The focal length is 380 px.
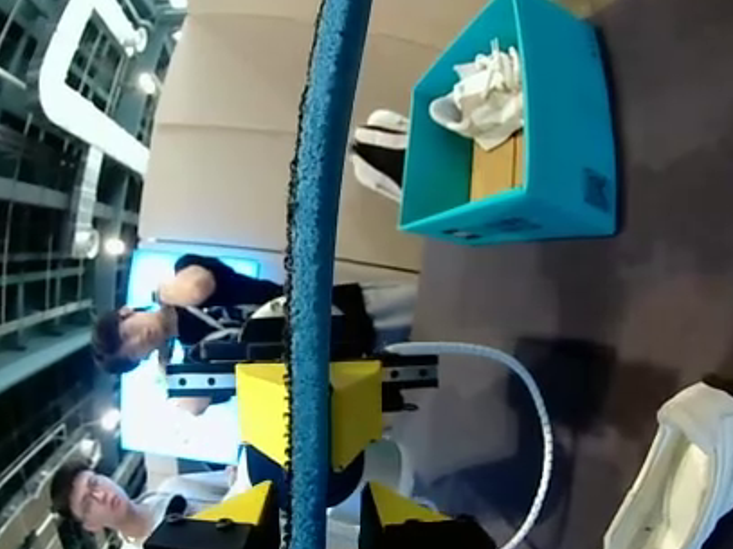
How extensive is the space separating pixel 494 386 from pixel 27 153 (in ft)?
18.159

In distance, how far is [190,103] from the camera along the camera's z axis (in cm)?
176.8

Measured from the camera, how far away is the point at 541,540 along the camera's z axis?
34.9cm

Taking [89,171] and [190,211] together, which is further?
[89,171]

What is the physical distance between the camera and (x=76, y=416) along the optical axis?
455.5 cm

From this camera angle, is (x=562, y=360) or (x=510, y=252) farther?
(x=510, y=252)

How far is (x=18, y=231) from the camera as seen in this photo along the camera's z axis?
349.2 centimetres

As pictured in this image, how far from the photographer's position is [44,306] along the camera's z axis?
13.823ft

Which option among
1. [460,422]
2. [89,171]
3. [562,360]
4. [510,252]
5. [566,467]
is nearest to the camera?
[566,467]

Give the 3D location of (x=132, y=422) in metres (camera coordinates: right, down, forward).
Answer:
(-1.166, 0.701, 1.525)

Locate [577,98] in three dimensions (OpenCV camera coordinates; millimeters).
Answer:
(240, -209, 350)

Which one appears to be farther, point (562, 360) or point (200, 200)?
point (200, 200)

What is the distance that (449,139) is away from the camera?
704mm

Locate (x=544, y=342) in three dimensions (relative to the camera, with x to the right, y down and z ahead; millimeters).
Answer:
(238, 80, 460)

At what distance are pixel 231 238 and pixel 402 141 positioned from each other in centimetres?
98.1

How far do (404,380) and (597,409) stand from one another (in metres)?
0.300

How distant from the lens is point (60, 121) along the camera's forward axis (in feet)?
9.980

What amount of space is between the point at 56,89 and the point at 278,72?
3105 mm

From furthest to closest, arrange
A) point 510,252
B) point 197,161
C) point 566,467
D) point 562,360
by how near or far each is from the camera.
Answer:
1. point 197,161
2. point 510,252
3. point 562,360
4. point 566,467

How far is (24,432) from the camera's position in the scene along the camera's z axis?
3394 millimetres

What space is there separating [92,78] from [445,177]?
6015mm

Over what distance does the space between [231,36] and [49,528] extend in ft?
22.038

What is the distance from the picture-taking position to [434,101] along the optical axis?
1.998 ft
